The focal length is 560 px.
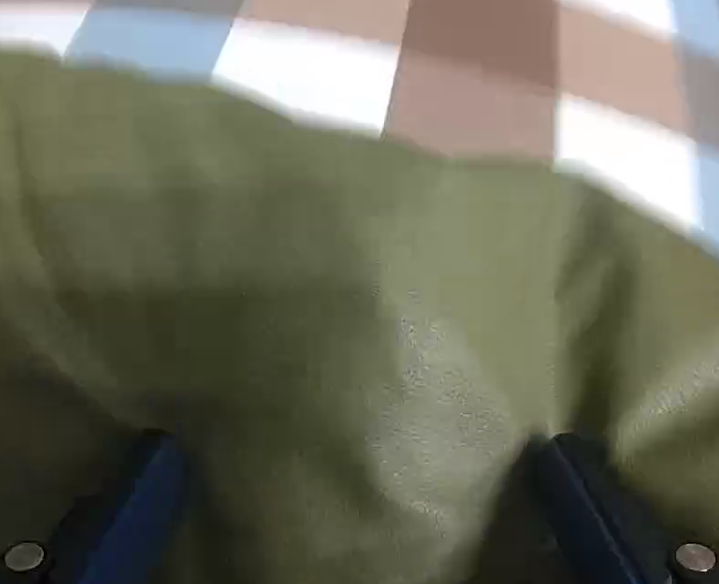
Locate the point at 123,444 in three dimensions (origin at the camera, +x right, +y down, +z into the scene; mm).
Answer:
(-53, 34, 116)

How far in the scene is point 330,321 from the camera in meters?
0.120

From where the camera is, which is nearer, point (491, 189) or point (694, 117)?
point (491, 189)

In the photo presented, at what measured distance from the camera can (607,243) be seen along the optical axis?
13.5 cm

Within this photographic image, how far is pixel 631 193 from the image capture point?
17.8cm

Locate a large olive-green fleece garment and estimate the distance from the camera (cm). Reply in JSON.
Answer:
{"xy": [258, 283], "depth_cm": 12.4}

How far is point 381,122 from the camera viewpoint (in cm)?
17.5

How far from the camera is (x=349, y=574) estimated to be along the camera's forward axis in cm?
10.5

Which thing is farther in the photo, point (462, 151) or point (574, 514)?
point (462, 151)

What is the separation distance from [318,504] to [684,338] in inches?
3.61

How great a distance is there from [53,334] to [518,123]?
0.510 ft

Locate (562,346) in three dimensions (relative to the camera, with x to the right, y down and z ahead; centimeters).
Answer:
(4.8, 1.3, 12.8)

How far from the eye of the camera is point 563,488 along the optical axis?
9.9cm

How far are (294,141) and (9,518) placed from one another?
0.384 feet

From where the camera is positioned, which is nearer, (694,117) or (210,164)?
(210,164)

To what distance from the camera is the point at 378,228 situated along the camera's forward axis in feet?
0.415

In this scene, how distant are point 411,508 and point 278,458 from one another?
0.029 m

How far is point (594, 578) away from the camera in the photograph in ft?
0.258
